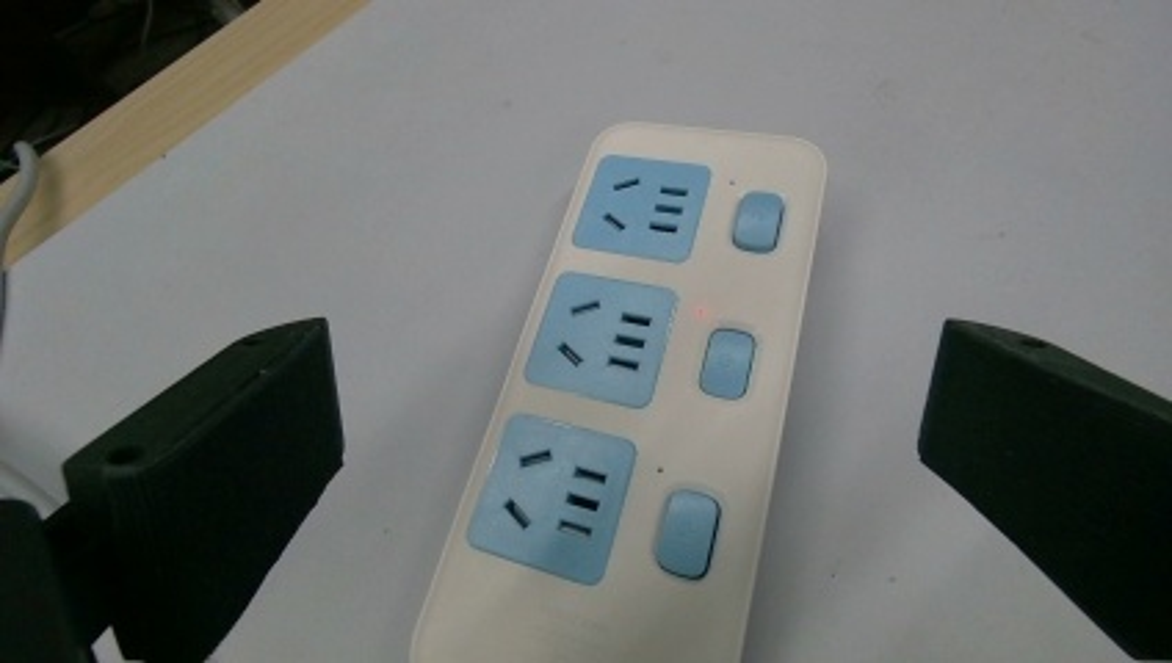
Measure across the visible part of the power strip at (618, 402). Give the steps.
Real span ≈ 6.9 cm
Edge pixels: (507, 381), (781, 433)
Apparent span = √((781 - 507)² + (433 - 381)²) = 279 px
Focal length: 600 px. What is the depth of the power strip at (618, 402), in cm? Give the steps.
Distance from the camera = focal length · real span / apparent span = 600 · 6.9 / 279 = 14.8 cm
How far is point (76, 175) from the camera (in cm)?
30.0
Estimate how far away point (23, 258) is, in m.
0.252
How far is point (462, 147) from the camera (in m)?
0.237
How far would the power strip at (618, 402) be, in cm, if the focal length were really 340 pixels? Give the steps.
Distance from the camera = focal length · real span / apparent span = 340 · 6.9 / 279 = 8.4 cm
